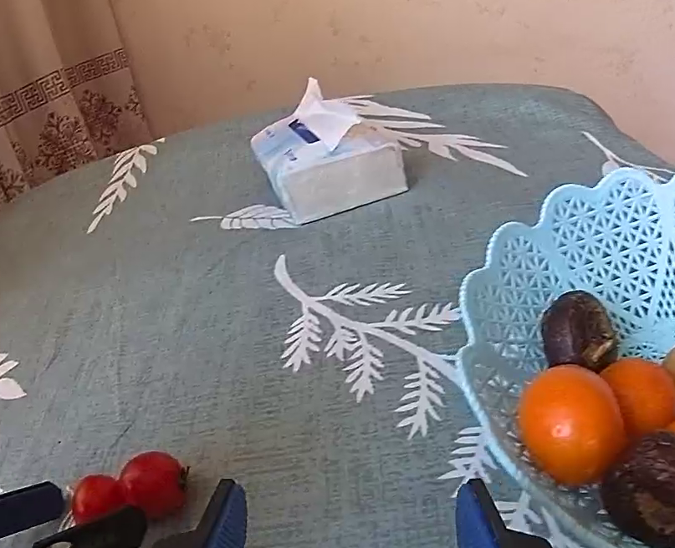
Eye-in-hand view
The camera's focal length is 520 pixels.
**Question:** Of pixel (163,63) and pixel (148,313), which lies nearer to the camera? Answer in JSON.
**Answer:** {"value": "pixel (148,313)"}

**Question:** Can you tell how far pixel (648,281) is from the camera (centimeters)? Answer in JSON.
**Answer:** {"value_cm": 22.6}

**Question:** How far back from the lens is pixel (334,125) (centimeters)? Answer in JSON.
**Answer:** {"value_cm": 37.4}

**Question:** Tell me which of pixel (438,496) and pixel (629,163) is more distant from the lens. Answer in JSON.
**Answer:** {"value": "pixel (629,163)"}

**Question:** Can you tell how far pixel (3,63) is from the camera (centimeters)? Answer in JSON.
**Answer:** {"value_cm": 69.7}

